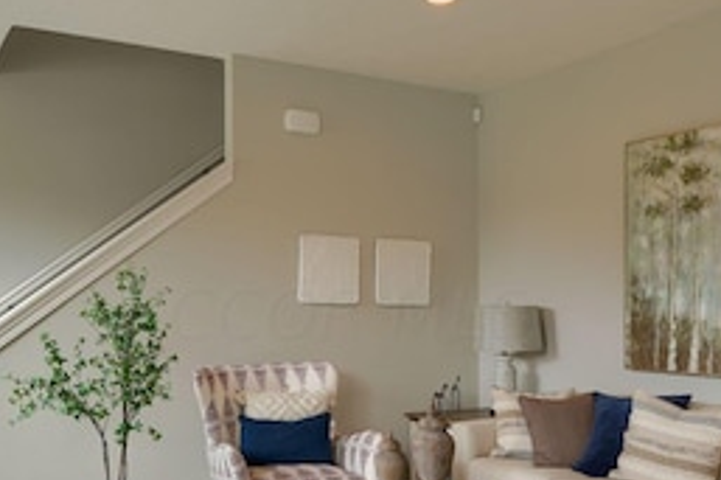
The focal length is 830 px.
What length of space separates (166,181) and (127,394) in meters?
2.45

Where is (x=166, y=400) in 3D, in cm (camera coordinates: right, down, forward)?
(-105, 88, 442)

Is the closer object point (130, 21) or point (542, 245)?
point (130, 21)

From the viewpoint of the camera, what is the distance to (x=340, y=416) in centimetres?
499

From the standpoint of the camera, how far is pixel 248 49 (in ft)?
15.7

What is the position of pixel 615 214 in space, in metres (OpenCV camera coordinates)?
(1.41, -0.12, 4.67)

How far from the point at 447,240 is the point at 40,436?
279 cm

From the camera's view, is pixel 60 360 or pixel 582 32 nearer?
pixel 60 360

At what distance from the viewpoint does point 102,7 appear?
161 inches

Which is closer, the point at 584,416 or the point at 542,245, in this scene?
the point at 584,416

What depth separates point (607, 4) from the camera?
4.09m

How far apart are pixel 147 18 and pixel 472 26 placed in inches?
65.0

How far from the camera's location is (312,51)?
482 centimetres

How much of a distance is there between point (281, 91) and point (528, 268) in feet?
6.10

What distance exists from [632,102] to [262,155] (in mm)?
2084

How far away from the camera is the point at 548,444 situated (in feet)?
13.1

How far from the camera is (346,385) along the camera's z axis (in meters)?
5.05

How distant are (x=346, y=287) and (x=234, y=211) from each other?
840 millimetres

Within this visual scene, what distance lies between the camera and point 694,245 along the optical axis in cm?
418

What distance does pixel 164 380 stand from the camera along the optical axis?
4474 mm

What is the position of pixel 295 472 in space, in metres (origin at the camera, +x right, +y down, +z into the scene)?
(-0.31, 1.14, 3.94)
